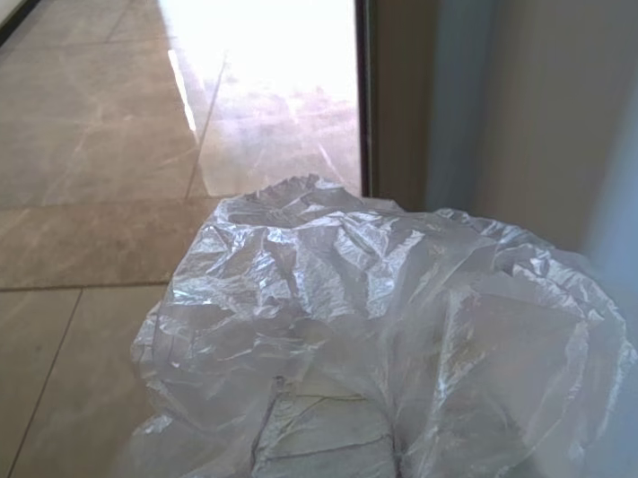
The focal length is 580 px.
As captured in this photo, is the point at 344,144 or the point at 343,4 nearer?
the point at 344,144

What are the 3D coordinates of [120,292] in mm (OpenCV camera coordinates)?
(-363, 99, 1064)

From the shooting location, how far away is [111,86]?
1.657 m

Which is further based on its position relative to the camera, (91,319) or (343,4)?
(343,4)

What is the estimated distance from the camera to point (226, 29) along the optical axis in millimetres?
1888

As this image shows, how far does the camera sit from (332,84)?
61.81 inches

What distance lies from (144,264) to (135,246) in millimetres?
57

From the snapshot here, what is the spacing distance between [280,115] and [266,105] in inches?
2.66

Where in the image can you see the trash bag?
(371,325)

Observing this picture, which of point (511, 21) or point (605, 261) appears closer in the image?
point (605, 261)

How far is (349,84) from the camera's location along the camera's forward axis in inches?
61.54

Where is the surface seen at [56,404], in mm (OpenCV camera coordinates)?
(-410, 258, 896)

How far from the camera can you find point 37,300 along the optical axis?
1.064 metres

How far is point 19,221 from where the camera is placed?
1242 mm

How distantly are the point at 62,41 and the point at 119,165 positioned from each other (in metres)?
0.811

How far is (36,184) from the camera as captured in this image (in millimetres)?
1340

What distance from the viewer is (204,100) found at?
1557 millimetres

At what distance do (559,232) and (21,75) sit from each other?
1.723m
